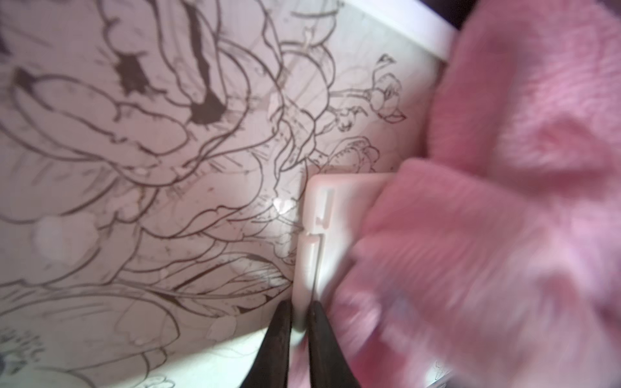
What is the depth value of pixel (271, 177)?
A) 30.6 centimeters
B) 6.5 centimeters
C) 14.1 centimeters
B) 6.5 centimeters

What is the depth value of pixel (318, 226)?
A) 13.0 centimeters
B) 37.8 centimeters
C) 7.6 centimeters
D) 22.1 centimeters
C) 7.6 centimeters

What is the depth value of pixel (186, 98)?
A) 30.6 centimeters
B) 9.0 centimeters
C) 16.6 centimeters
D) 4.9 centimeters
D) 4.9 centimeters

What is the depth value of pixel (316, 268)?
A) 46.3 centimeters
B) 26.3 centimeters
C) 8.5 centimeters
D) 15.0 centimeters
C) 8.5 centimeters

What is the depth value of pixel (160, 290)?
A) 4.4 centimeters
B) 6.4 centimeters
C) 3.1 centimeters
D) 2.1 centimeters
B) 6.4 centimeters

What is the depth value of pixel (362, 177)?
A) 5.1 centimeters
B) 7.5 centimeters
B) 7.5 centimeters

